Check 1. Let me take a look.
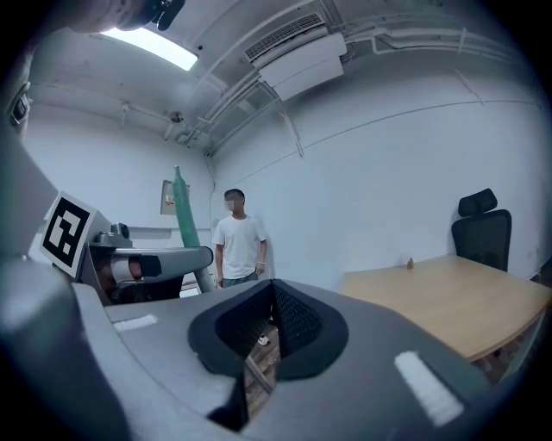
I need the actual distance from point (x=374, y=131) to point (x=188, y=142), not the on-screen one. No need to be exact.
Looks like 9 feet.
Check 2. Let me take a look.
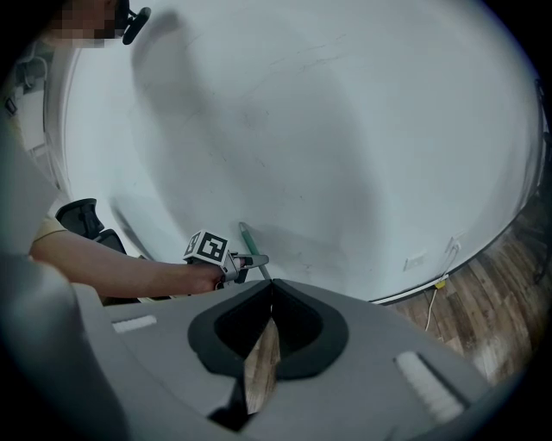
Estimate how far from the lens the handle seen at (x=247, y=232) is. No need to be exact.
The depth is 1 foot.
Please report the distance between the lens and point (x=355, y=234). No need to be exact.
Somewhere near 1 foot.
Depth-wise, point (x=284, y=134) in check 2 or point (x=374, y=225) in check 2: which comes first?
Closer: point (x=284, y=134) in check 2
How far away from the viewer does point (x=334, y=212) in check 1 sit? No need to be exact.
I'd estimate 4 feet.
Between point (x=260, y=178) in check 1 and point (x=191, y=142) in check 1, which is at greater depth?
point (x=191, y=142) in check 1
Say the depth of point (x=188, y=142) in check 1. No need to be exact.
Close to 6 feet.
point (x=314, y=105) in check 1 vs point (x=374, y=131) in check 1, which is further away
Point (x=314, y=105) in check 1 is deeper.
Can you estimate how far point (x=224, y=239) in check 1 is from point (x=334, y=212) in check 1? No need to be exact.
About 4 feet.
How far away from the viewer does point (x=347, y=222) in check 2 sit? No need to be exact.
Around 1 foot.
